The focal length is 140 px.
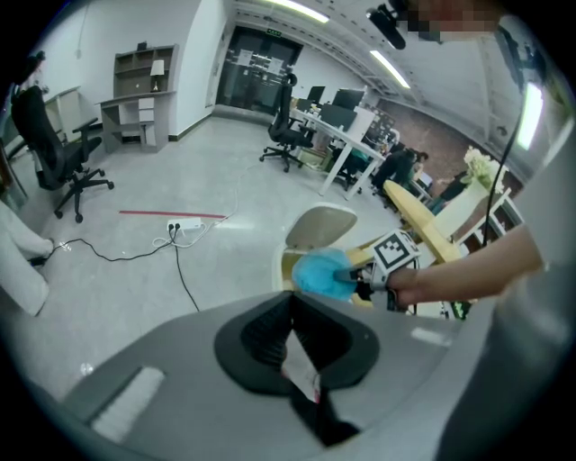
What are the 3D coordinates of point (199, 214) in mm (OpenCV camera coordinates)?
(-655, -56, 876)

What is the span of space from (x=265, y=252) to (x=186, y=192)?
836 mm

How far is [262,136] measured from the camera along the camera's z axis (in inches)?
101.85

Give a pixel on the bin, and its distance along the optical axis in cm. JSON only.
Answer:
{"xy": [311, 229], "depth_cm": 39.7}

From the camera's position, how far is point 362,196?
2268 millimetres

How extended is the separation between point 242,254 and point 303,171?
163.4cm

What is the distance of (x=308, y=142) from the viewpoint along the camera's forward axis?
164.5cm

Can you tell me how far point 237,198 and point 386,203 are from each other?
9.450 feet

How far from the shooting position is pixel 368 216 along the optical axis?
6.023 feet

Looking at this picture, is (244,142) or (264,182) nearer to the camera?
(264,182)

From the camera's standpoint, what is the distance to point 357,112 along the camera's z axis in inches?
42.52

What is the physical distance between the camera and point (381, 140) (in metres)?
1.183

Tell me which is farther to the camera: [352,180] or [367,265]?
[352,180]

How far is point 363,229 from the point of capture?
1.539 metres

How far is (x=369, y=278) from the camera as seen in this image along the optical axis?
24.6 centimetres

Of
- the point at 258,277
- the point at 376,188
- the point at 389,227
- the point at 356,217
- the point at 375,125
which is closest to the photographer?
the point at 356,217

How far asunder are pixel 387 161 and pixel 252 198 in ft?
9.829

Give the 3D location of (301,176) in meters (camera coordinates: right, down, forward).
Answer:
(0.173, -0.663, 1.868)
